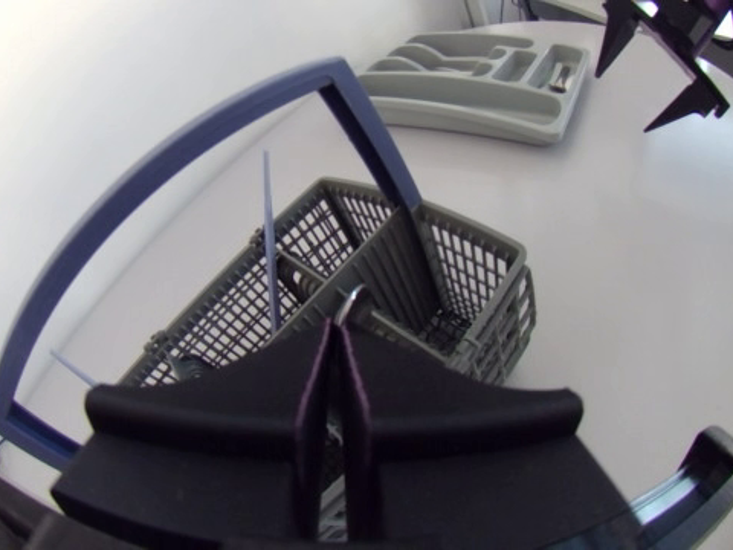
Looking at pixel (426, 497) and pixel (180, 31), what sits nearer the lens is pixel (426, 497).
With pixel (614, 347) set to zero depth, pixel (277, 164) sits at 33.2 cm.
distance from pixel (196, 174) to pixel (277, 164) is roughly 18.3 cm
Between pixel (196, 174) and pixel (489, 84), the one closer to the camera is pixel (489, 84).
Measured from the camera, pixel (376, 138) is 14.2 cm away.
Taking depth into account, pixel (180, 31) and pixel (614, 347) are 74.4 cm apart.
